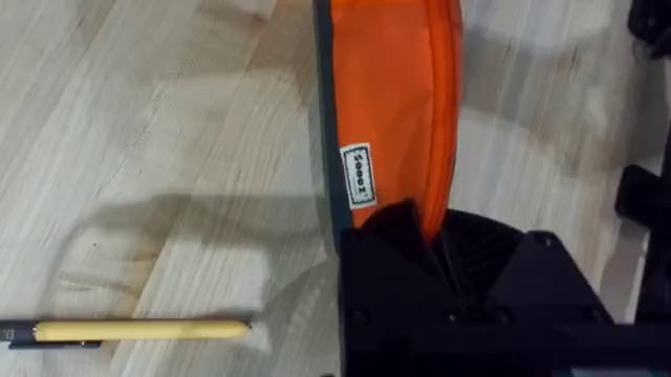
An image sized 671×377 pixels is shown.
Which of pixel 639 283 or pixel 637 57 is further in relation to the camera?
pixel 637 57

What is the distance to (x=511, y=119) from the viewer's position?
310mm

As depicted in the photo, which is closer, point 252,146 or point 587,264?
point 252,146

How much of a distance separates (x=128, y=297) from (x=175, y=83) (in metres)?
0.138

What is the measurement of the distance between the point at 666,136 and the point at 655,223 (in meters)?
0.090

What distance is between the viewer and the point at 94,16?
245 millimetres

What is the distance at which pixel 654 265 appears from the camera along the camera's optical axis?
321mm

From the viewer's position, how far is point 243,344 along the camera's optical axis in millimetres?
240

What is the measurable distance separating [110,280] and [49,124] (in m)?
0.101

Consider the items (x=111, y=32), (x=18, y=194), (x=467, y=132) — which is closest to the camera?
(x=18, y=194)

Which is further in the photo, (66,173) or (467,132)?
(467,132)

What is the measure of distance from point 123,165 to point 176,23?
0.335ft

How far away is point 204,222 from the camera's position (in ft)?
0.800

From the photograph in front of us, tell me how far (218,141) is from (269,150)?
0.034 m

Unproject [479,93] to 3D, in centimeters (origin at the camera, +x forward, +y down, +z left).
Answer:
(30.6, -8.0, -11.8)

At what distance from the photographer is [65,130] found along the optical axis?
0.232 meters

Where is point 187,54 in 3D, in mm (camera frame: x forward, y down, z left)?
(255, -92, 97)

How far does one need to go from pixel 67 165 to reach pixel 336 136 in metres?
0.164

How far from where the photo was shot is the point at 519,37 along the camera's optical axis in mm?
323

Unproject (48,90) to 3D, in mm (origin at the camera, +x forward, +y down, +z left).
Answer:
(233, -62, 173)

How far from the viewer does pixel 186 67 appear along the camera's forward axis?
0.833 feet

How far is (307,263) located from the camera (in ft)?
0.840

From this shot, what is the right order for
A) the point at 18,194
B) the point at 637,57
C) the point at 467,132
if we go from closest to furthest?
the point at 18,194 → the point at 467,132 → the point at 637,57
